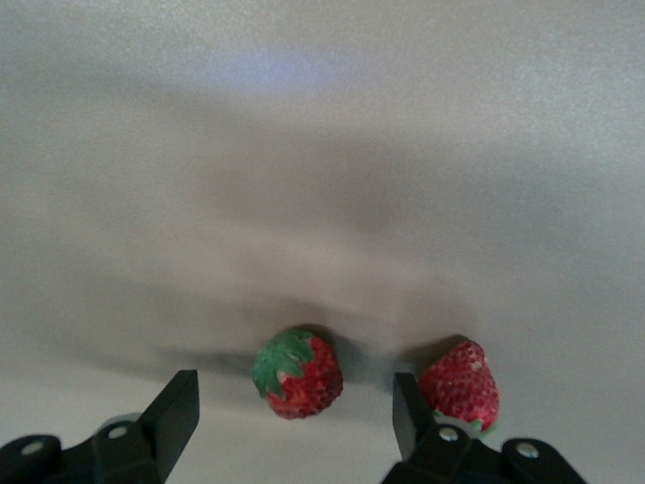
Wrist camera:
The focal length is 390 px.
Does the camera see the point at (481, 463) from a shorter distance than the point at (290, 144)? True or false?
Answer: True.
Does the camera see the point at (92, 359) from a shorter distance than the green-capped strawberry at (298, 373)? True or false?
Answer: False.
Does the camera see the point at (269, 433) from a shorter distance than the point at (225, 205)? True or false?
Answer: False.
